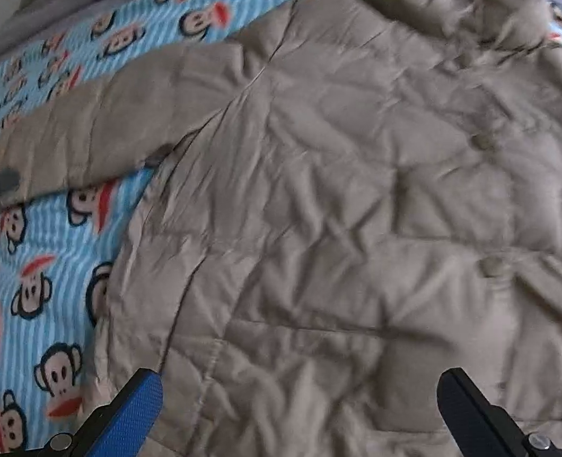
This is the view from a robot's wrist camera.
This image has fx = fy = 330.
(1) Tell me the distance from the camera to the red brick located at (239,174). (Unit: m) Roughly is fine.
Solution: Not in the image
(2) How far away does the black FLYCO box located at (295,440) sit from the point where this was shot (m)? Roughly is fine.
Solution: No black FLYCO box in view
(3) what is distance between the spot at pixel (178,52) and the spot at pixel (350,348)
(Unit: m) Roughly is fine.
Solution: 0.31
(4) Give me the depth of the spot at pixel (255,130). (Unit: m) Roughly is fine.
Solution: 0.24
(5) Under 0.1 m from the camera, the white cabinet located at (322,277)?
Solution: Not in the image
